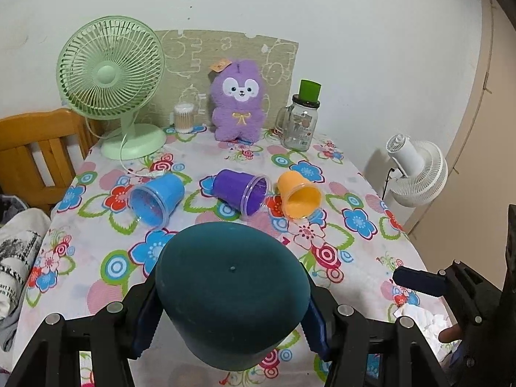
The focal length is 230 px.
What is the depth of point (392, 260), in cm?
32.9
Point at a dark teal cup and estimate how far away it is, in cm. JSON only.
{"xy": [231, 290], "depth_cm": 7.4}
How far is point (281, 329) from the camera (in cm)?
6.9
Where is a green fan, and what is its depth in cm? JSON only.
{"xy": [112, 69], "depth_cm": 30.8}
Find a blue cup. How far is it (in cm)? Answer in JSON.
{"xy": [156, 198], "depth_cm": 30.4}
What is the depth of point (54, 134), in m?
0.513
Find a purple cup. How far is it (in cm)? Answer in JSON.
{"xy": [240, 191], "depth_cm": 34.4}
